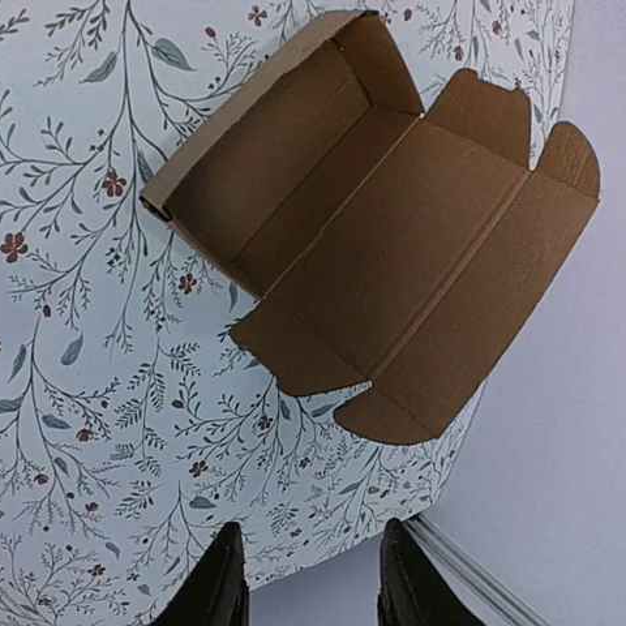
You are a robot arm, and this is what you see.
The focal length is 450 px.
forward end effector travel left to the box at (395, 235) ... 198 mm
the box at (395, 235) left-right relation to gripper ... right
